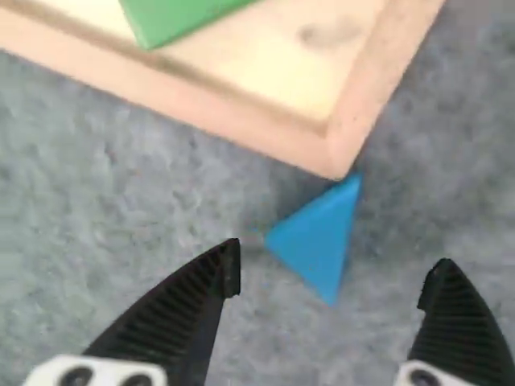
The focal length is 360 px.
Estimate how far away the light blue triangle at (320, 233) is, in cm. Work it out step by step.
Physical size ≈ 2.4 cm
Opposite edges: (277, 224), (348, 240)
Size in the image = √((348 - 277)² + (240 - 224)²) = 73 px
Depth = focal length · physical size / size in the image = 360 · 2.4 / 73 = 11.8 cm
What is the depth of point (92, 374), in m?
0.072
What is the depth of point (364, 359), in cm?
15.6
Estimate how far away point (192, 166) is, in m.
0.118
